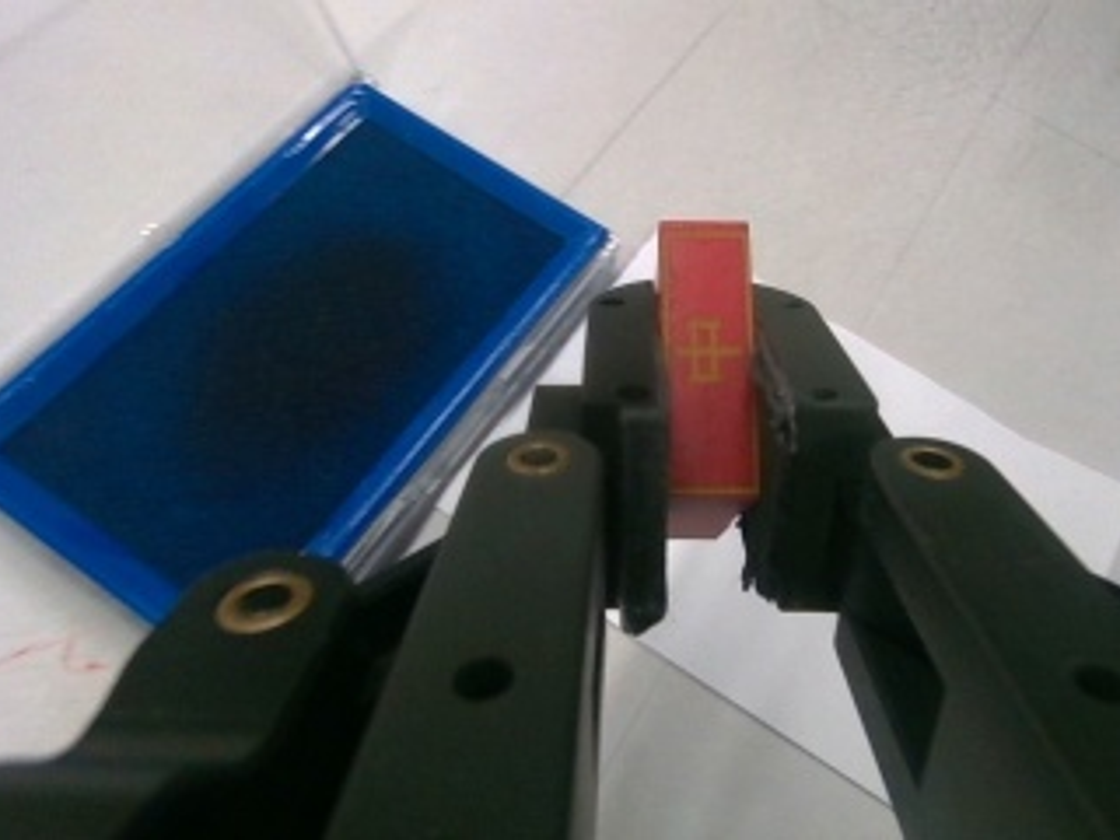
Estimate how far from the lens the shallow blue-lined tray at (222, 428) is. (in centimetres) 16.6 cm
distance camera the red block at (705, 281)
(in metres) 0.104 m
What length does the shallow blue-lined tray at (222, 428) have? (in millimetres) 131 mm
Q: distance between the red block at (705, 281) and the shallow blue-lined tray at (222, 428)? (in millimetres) 120 mm
